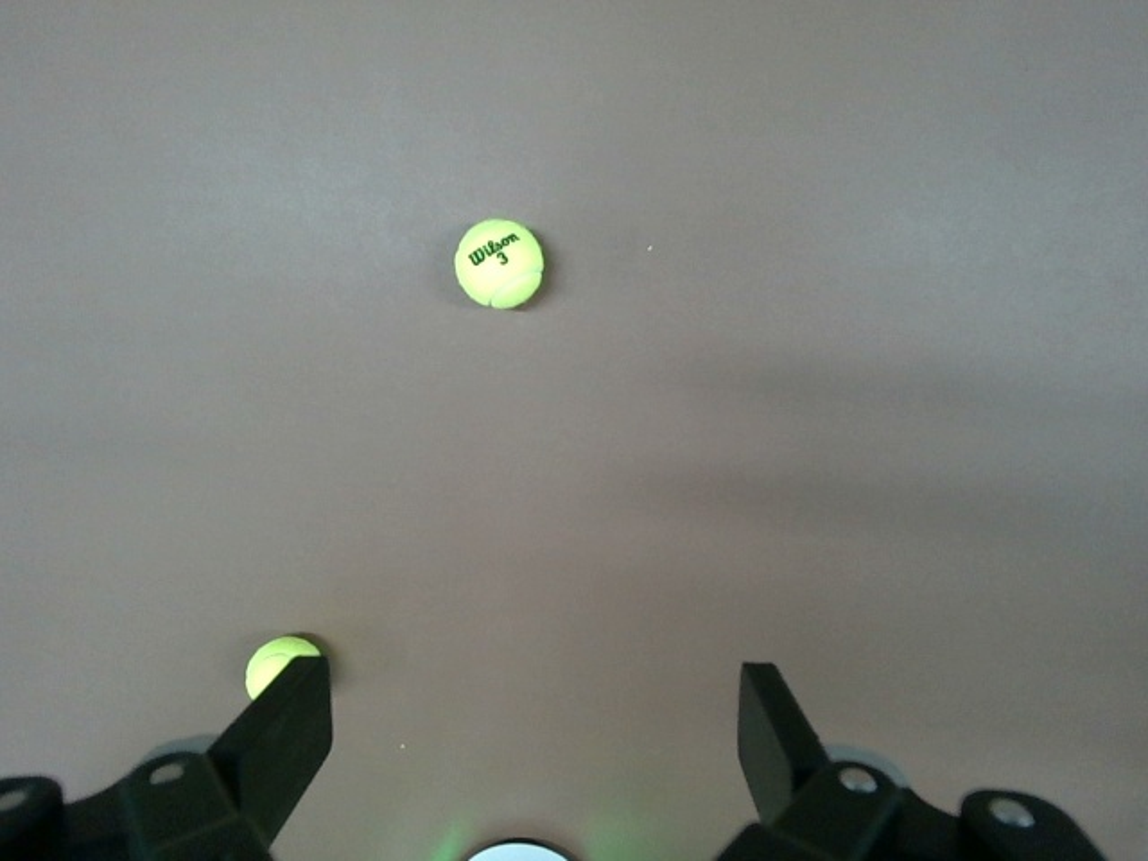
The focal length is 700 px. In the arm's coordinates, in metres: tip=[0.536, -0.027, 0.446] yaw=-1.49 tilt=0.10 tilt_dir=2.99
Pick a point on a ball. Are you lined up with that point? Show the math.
Ball: at (499, 252)
Where the gripper would land: (580, 413)
Error right in the image ≈ -0.057 m
Error up in the image ≈ 0.134 m
Image right, in the arm's axes = (cos(yaw), sin(yaw)) = (cos(-1.49), sin(-1.49)) = (0.081, -0.997)
Image up, in the arm's axes = (-sin(yaw), cos(yaw)) = (0.997, 0.081)
Move = error right · image right + error up · image up = -0.057 · (0.081, -0.997) + 0.134 · (0.997, 0.081) = (0.129, 0.068) m
Goal = tip + move = (0.536, -0.027) + (0.129, 0.068) = (0.665, 0.041) m
Length of the move = √(0.129² + 0.068²) = 0.146 m
Lined up (within 0.02 m)? 0.146 ≥ 0.02, so no
